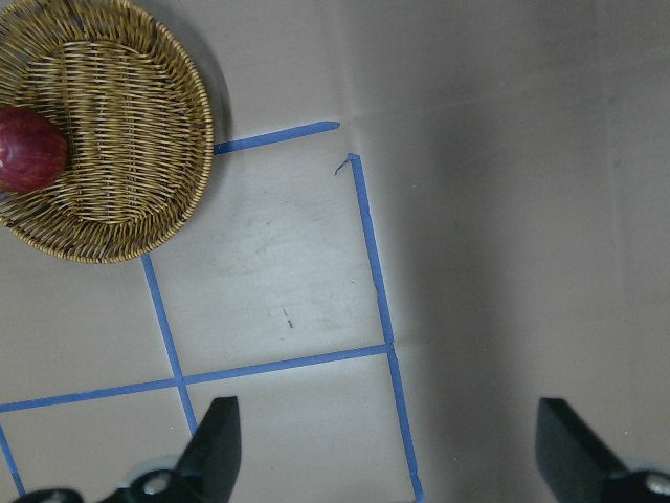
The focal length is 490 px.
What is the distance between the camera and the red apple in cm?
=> 43.6 centimeters
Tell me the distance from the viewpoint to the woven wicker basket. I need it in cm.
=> 47.3 centimeters
